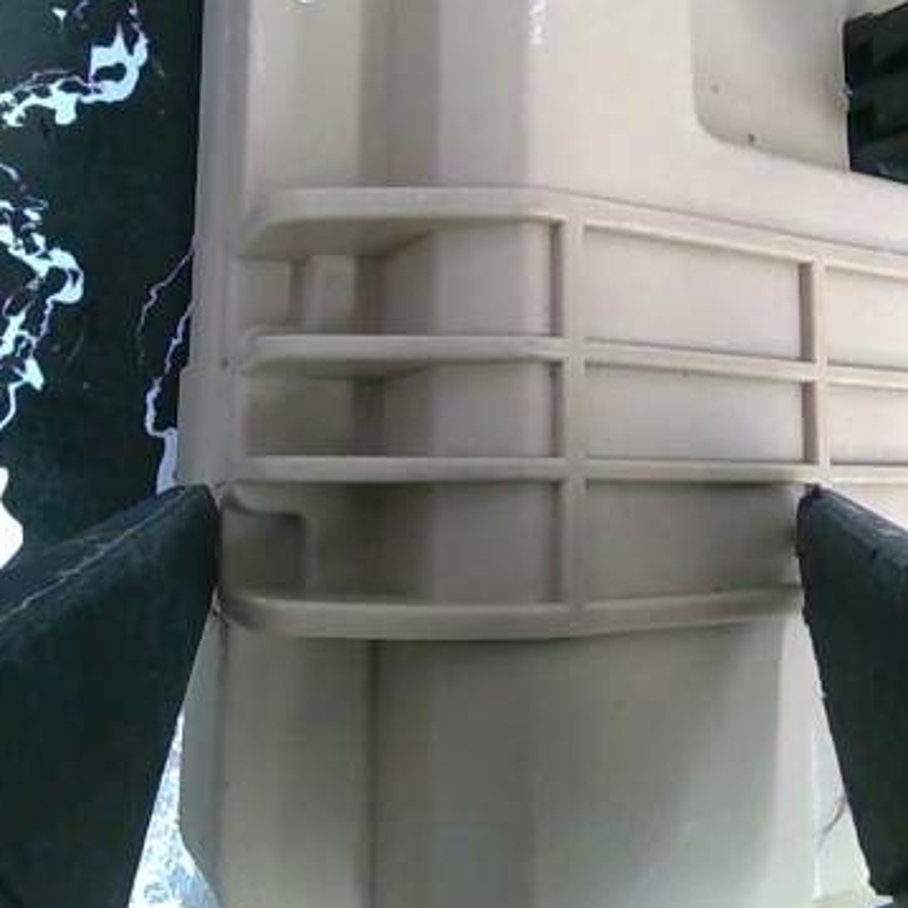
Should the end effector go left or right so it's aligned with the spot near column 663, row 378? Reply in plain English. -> Should be right.
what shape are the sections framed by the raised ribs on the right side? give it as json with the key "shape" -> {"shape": "roughly rectangular"}
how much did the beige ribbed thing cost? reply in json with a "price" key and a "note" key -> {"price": null, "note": "can't tell the price from a photo"}
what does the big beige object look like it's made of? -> molded plastic, by the look of it
